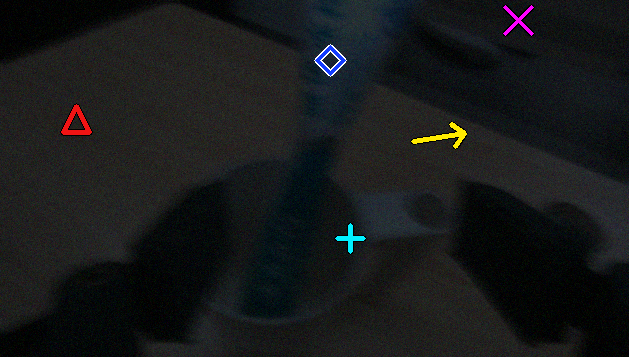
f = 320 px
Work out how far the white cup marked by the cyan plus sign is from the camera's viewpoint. 143 millimeters
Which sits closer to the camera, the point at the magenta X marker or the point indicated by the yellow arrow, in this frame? the point indicated by the yellow arrow
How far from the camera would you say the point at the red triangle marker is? 293 millimeters
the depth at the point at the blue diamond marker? 99 millimeters
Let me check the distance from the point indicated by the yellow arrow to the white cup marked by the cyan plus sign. 247 millimeters
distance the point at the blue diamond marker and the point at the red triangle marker 296 millimeters
